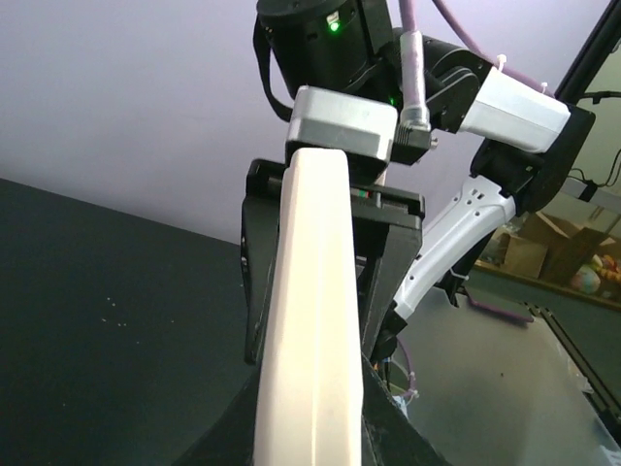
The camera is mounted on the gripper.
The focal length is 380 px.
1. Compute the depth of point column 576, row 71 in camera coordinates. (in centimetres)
Approximately 61.2 cm.
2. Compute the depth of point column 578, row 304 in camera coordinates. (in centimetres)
Approximately 278.1 cm.
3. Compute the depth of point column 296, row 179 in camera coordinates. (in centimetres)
Approximately 9.1 cm.
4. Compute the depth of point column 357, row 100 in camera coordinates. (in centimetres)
Approximately 15.3 cm.
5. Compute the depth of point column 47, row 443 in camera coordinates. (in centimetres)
Approximately 36.4 cm.
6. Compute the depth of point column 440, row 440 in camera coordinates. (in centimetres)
Approximately 48.1 cm.
